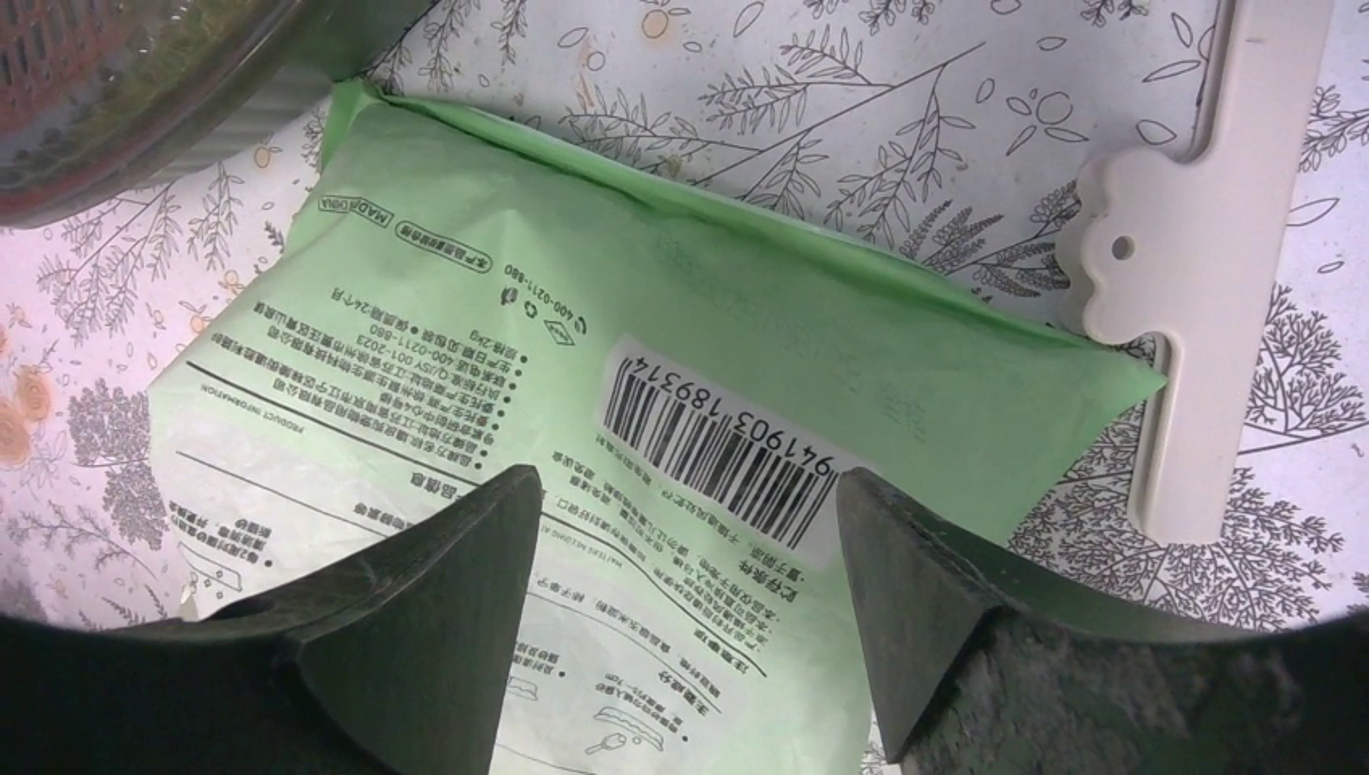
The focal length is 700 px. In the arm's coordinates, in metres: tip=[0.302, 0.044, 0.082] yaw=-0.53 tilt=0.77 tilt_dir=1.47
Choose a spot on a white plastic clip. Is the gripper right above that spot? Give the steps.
White plastic clip: pixel (1171, 238)
Spot straight below the gripper: (732, 447)
Offset right in the image ≈ 0.097 m
Offset up in the image ≈ 0.051 m
Image right, in the arm's axes = (cos(yaw), sin(yaw)) = (cos(-0.53), sin(-0.53)) = (0.863, -0.506)
Image up, in the arm's axes = (-sin(yaw), cos(yaw)) = (0.506, 0.863)
Move = offset right · image right + offset up · image up = 0.097 · (0.863, -0.506) + 0.051 · (0.506, 0.863) = (0.110, -0.005) m
New position = tip + move = (0.302, 0.044) + (0.110, -0.005) = (0.412, 0.039) m
Distance to move = √(0.110² + (-0.005)²) = 0.110 m
Lined up (within 0.02 m)? 0.110 ≥ 0.02, so no
